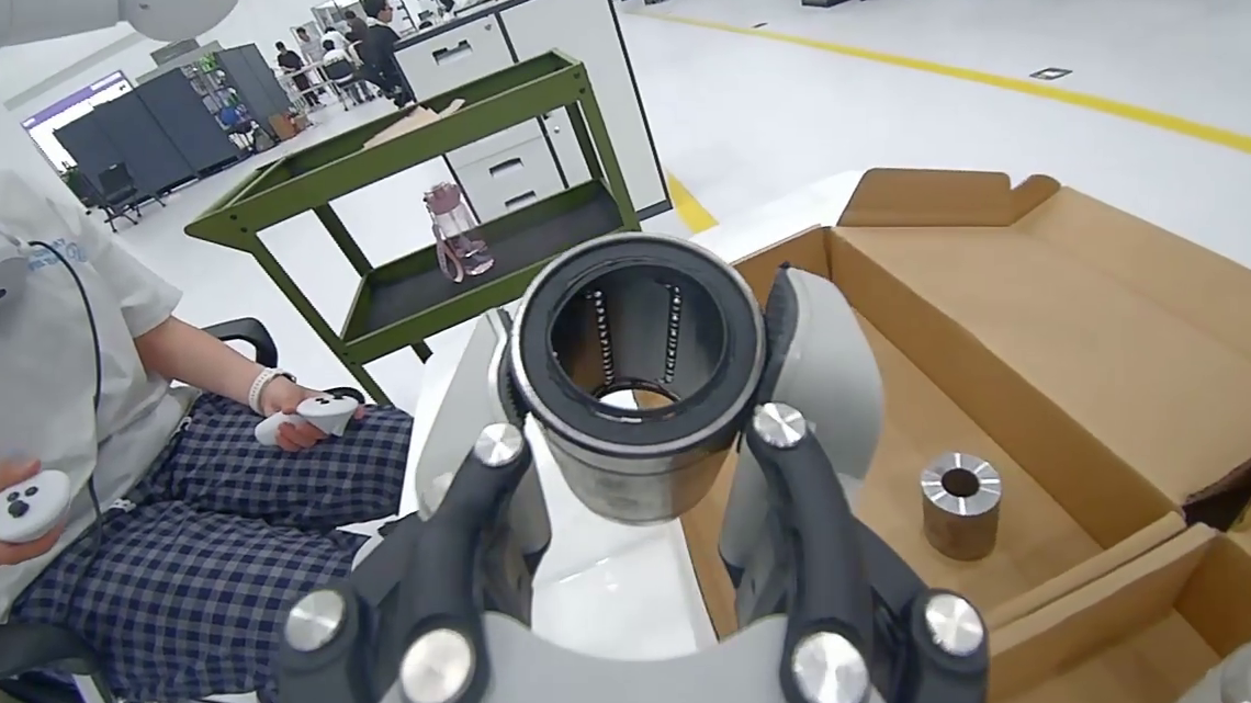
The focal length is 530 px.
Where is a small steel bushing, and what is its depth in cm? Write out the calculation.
Location: (961, 503)
Opposite edges: (922, 506), (1000, 506)
Apparent size = 1000 − 922 = 78 px
Actual size ≈ 3.7 cm
Distance from the camera = focal length × actual size / apparent size = 530 × 3.7 / 78 = 25.1 cm
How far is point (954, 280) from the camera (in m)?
0.376
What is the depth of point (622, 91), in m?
1.854
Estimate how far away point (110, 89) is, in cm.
459.9
